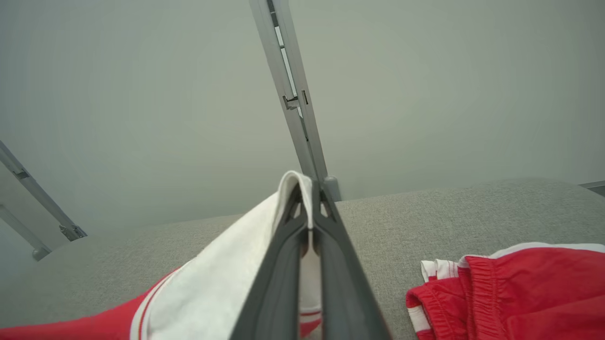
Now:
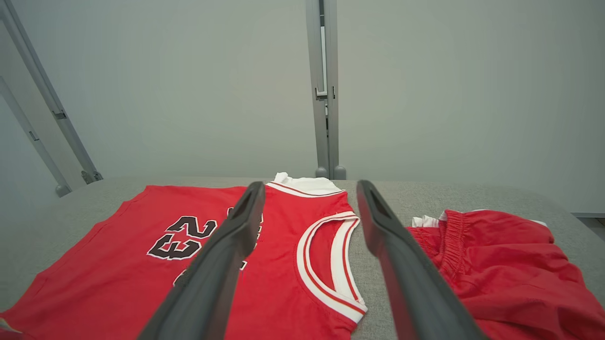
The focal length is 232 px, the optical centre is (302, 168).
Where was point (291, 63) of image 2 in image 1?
[250, 73]
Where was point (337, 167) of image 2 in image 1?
[327, 178]
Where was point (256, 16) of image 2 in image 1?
[198, 26]
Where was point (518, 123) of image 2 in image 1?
[527, 94]
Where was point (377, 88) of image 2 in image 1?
[354, 83]
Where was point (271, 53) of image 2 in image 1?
[224, 66]
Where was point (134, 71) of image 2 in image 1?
[82, 114]
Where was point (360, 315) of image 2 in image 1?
out of view
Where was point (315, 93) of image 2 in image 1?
[285, 101]
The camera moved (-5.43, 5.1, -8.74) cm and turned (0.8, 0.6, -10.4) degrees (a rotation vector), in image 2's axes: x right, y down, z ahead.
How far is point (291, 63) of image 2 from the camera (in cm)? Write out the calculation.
In image 1: (250, 73)
Lens distortion: small
Without the rotation = (250, 73) rotated by (-0.8, -0.6, 10.4) degrees = (265, 69)
Parallax in x = 265 - 291 = -26 px
Pixels from centre = 265 - 302 = -37 px
Depth = (focal length * move right - pixels from centre * move ahead) / parallax = (232 * (-5.43) - (-37) * (-8.74)) / (-26) = (-1259.76 - 323.38) / (-26) = -1583.14 / (-26) = 60.9 cm
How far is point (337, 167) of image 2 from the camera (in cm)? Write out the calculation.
In image 1: (327, 178)
Lens distortion: small
Without the rotation = (327, 178) rotated by (-0.8, -0.6, 10.4) degrees = (322, 185)
Parallax in y = 185 - 167 = 18 px
Pixels from centre = 185 - 168 = 17 px
Depth = (focal length * move down - pixels from centre * move ahead) / parallax = (232 * 5.1 - 17 * (-8.74)) / 18 = (1183.2 - (-148.58)) / 18 = 1331.78 / 18 = 74.0 cm
